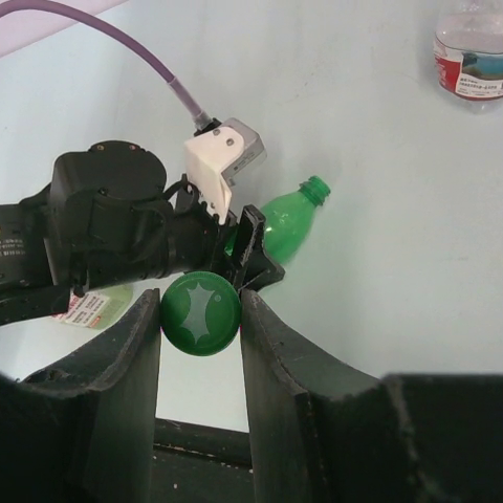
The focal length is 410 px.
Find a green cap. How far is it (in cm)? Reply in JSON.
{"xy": [200, 316], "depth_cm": 13.9}
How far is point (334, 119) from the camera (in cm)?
47.5
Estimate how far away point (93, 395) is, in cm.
6.2
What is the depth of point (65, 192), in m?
0.251
